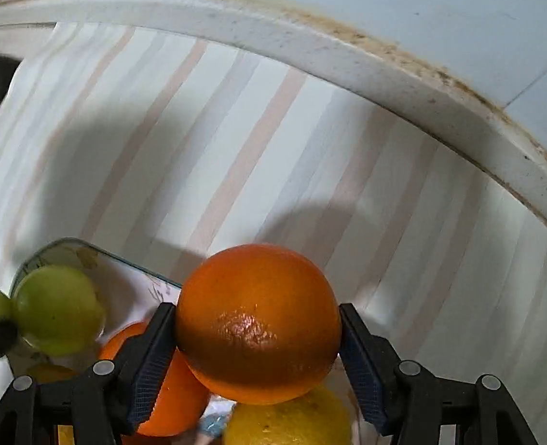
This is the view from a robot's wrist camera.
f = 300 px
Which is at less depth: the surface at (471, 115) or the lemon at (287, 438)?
Should be the lemon at (287, 438).

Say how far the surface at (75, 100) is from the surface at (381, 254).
~26.5cm

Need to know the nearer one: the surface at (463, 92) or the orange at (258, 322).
It's the orange at (258, 322).

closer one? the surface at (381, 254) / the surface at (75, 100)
Pretty sure it's the surface at (381, 254).

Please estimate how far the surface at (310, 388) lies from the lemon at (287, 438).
Close to 3.1cm.

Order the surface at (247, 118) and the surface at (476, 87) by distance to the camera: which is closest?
The surface at (476, 87).

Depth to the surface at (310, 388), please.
Looks like 9.1cm.

